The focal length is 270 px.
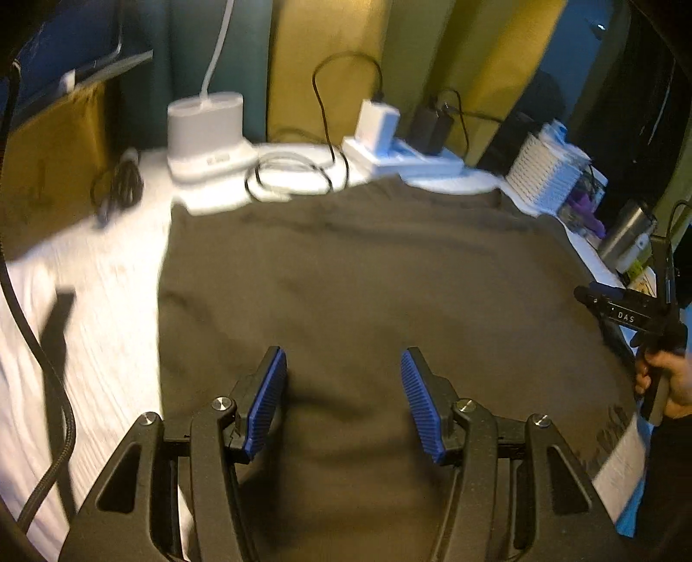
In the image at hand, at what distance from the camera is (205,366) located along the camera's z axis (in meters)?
0.12

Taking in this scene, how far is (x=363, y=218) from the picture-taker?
221mm

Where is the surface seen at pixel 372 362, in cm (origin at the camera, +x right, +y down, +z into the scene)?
(1.5, 4.3, 14.4)

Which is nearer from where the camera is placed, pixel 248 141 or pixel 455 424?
pixel 455 424

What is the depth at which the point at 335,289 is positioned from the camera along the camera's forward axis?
0.17m

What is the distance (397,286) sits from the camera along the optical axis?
0.18 m

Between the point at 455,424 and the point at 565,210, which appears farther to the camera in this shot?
the point at 565,210

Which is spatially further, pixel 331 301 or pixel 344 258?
pixel 344 258

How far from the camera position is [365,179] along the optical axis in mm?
289

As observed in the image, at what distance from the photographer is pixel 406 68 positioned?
24.7 cm

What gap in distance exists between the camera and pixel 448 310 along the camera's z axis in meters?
0.18

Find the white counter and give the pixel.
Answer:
(100, 302)

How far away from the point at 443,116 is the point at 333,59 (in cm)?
15.5

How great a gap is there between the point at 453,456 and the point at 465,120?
0.42m

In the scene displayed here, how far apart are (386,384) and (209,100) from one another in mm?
322

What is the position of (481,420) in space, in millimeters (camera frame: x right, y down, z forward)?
(43, 43, 67)

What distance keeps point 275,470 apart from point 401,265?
0.528 ft

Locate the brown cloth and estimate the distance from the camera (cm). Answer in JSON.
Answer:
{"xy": [368, 281], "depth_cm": 18.0}

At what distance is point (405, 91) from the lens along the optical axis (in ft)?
0.91
